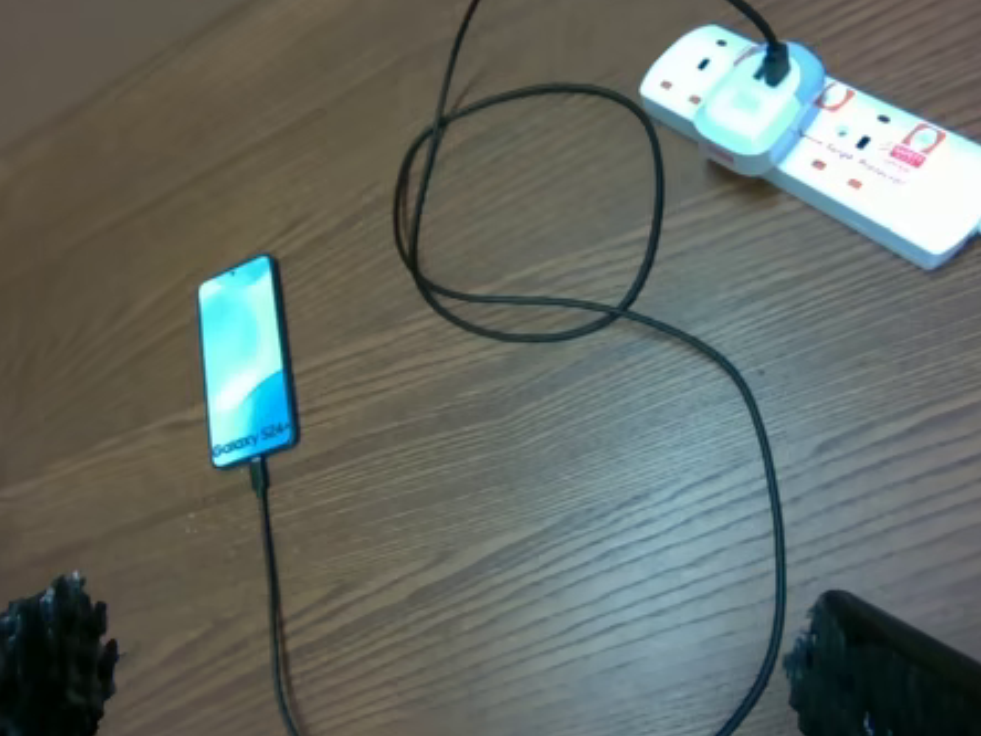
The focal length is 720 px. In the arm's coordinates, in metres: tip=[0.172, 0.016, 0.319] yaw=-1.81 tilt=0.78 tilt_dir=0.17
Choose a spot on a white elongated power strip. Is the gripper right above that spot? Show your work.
White elongated power strip: pixel (878, 166)
Spot straight below the gripper: (685, 578)
Offset right in the picture: about 0.119 m
Offset up in the picture: about 0.215 m
Picture right, in the arm's axes = (cos(yaw), sin(yaw)) = (cos(-1.81), sin(-1.81)) = (-0.237, -0.972)
Picture up, in the arm's axes = (-sin(yaw), cos(yaw)) = (0.972, -0.237)
Move = offset right * picture right + offset up * picture up = 0.119 * (-0.237, -0.972) + 0.215 * (0.972, -0.237) = (0.181, -0.167) m
New position = tip + move = (0.172, 0.016) + (0.181, -0.167) = (0.353, -0.151) m
Distance to move = sqrt(0.181^2 + (-0.167)^2) = 0.246 m
Lined up (within 0.02 m)? 0.246 >= 0.02, so no
